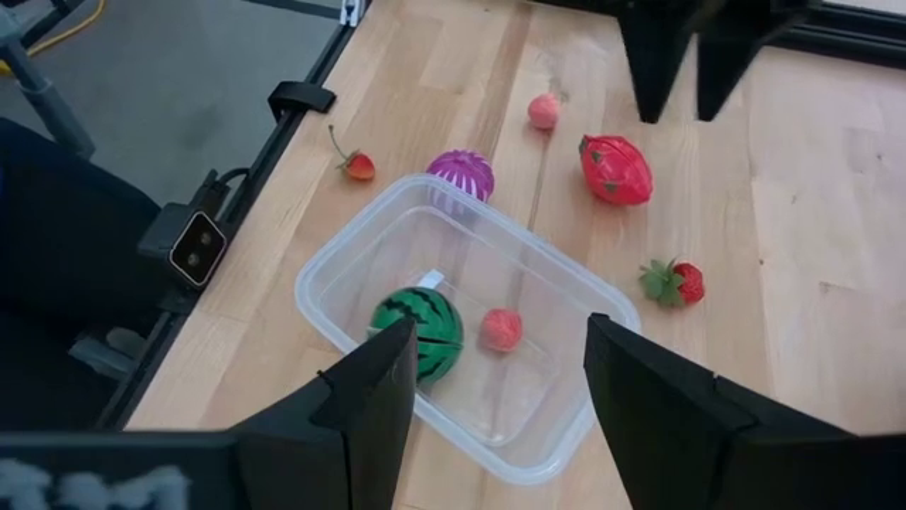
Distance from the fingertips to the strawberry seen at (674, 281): 269 mm.
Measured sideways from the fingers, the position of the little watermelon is 31 mm left.
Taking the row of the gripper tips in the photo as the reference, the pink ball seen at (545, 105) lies above it.
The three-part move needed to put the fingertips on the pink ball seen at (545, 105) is 72 mm right, 38 mm up and 341 mm forward.
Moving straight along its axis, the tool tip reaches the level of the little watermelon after 149 mm.
